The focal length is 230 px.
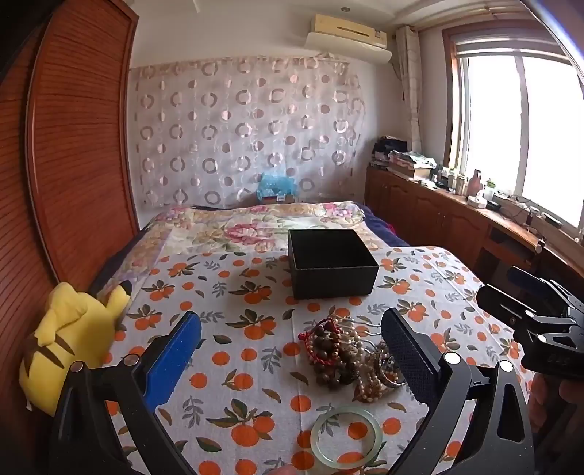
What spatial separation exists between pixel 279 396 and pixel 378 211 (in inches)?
87.87

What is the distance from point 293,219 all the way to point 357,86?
1.670 metres

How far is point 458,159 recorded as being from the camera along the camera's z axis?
1530mm

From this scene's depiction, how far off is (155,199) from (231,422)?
90.45 inches

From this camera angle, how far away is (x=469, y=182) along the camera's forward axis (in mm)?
1242

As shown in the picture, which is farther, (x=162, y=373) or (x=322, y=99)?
(x=322, y=99)

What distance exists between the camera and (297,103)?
1813 millimetres

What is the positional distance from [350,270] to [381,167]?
211.6cm

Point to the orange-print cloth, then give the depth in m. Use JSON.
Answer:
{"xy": [234, 292], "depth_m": 0.344}

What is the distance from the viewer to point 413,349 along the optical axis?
7.4cm

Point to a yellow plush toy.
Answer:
[69, 340]

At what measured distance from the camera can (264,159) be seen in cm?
204.2

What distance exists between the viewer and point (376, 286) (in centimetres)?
36.8

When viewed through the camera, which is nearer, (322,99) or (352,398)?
(352,398)

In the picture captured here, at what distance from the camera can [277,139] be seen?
1965 mm

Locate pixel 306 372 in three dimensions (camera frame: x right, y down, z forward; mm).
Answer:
(16, 140, 229)

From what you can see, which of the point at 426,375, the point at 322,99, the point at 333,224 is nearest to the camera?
the point at 426,375

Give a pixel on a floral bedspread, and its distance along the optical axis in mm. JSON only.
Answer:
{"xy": [256, 227], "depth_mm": 1278}

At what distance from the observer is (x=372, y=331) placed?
0.282m

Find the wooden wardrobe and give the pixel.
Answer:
[73,146]

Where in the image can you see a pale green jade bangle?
(346,442)

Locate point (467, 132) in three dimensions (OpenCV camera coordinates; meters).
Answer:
(1.612, -1.067, 1.383)
